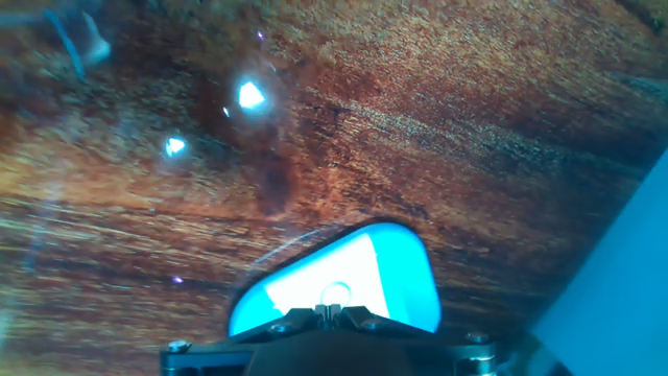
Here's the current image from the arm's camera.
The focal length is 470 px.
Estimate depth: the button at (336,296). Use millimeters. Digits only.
359
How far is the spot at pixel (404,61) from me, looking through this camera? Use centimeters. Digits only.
33.2
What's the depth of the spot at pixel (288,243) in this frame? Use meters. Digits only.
0.362
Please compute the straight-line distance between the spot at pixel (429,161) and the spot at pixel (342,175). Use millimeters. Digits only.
75
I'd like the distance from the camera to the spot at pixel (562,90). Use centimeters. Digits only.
39.8
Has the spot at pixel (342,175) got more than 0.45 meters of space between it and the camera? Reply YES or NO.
NO.
